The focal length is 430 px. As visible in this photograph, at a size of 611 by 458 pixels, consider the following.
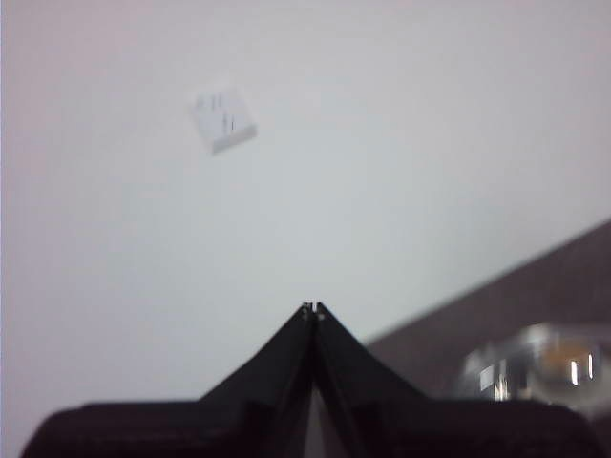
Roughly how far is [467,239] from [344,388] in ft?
2.798

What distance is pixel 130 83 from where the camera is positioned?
74.4cm

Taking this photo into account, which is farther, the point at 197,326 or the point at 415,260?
the point at 415,260

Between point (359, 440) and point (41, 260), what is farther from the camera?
point (41, 260)

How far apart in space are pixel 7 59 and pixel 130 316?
482mm

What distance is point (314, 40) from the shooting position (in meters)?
0.770

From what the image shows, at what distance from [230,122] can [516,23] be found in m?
0.557

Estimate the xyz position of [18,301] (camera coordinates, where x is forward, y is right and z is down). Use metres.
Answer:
(0.751, -0.508, 0.124)

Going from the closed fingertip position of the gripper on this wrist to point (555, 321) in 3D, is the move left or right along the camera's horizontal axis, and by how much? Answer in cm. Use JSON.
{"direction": "right", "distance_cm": 37.9}

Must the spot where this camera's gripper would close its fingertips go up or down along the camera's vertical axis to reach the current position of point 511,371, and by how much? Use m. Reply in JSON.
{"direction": "down", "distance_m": 0.120}

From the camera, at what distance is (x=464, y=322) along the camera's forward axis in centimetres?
77.5

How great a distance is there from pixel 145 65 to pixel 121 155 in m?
0.159

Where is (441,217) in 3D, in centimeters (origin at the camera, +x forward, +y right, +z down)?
(85.6, 25.4, -2.4)

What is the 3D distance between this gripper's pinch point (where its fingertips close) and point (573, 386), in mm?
301

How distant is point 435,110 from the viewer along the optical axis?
0.811m

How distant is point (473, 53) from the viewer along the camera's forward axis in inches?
31.60

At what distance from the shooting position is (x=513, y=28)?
80.5cm

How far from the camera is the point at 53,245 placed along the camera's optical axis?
2.462 ft

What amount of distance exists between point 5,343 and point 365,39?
82.5 cm

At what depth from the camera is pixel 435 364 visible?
70.2 cm

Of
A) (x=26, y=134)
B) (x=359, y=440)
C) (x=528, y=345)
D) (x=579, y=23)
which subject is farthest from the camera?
(x=579, y=23)

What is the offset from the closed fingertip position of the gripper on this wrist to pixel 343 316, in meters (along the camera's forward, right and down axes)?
(0.727, 0.060, 0.146)

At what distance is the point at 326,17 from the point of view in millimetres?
768

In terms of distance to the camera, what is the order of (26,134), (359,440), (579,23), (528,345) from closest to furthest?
(359,440) < (528,345) < (26,134) < (579,23)

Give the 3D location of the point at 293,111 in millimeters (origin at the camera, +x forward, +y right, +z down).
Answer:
(779, -35, -213)

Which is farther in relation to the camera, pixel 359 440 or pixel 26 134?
pixel 26 134

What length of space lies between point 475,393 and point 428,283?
45.2cm
